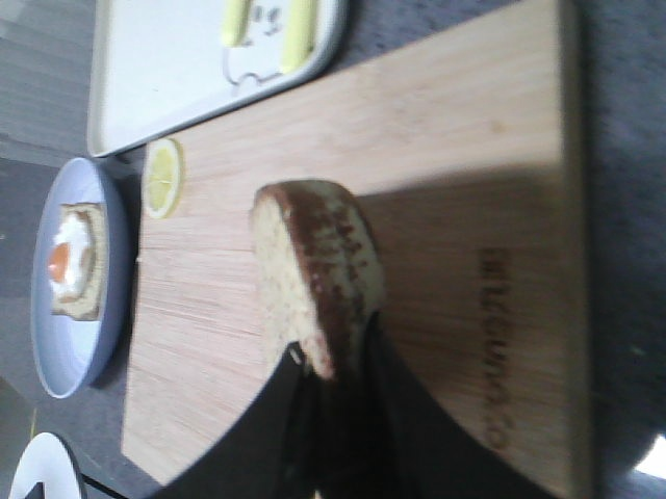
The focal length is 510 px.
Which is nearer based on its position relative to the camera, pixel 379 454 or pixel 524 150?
pixel 379 454

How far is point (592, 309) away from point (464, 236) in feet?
0.153

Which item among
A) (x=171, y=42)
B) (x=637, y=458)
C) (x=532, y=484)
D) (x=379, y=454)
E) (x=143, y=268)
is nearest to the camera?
(x=532, y=484)

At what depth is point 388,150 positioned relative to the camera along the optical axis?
21.7 centimetres

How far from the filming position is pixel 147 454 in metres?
0.351

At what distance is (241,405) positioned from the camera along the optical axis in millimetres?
276

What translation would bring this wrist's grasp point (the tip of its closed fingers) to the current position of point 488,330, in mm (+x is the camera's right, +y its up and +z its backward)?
(51, 1, -57)

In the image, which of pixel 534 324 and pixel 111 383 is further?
pixel 111 383

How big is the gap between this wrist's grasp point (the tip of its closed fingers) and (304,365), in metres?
0.021

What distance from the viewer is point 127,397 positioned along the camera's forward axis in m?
0.384

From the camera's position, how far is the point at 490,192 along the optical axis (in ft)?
0.586

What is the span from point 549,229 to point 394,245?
0.211 ft

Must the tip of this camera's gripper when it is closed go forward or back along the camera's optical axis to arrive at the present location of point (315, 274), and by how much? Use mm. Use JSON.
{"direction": "back", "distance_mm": 18}

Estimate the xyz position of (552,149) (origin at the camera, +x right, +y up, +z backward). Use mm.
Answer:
(71, 28, -164)

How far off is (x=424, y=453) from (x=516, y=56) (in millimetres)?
150

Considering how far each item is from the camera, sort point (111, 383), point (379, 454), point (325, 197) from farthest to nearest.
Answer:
point (111, 383) > point (325, 197) > point (379, 454)

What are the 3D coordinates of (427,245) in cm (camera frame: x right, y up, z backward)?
(3.7, -0.3, -19.7)

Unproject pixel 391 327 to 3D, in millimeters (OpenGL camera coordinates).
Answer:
(25, -36, -205)

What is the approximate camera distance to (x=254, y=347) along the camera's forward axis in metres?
0.274

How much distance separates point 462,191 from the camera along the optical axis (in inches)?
7.38

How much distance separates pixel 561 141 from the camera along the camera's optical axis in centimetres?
16.2

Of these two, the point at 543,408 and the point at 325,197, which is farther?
the point at 543,408

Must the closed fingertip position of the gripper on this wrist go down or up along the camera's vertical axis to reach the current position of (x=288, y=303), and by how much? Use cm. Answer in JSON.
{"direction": "up", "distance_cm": 1.8}

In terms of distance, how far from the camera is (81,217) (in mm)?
470

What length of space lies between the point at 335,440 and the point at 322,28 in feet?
0.785

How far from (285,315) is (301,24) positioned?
21.7cm

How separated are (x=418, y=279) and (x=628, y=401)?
77 millimetres
